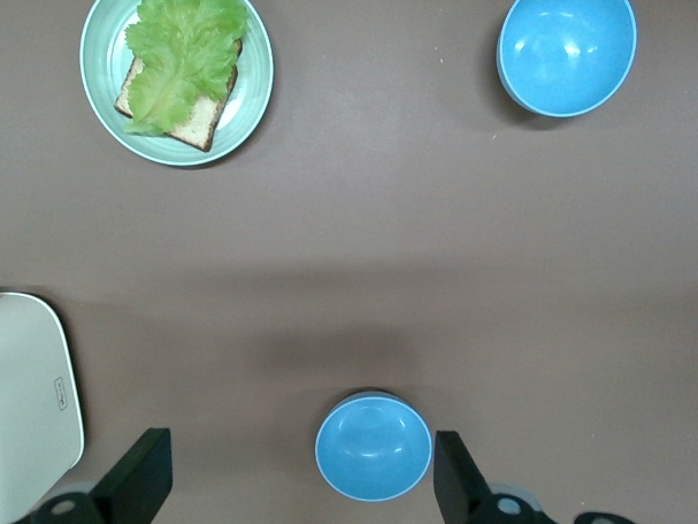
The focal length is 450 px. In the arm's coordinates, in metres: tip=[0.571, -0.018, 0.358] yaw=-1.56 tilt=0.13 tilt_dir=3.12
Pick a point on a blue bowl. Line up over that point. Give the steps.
Blue bowl: pixel (374, 443)
Going straight down, the gripper lands at: (325, 257)
Error right in the picture ≈ 0.055 m
Error up in the picture ≈ -0.236 m
Picture right, in the arm's axes = (cos(yaw), sin(yaw)) = (cos(-1.56), sin(-1.56)) = (0.011, -1.000)
Picture up, in the arm's axes = (-sin(yaw), cos(yaw)) = (1.000, 0.011)
Move = error right · picture right + error up · picture up = 0.055 · (0.011, -1.000) + (-0.236) · (1.000, 0.011) = (-0.235, -0.058) m
New position = tip + move = (0.571, -0.018) + (-0.235, -0.058) = (0.336, -0.076) m
Length of the move = √((-0.235)² + (-0.058)²) = 0.242 m
Lined up before moving (within 0.02 m)? 0.242 ≥ 0.02, so no
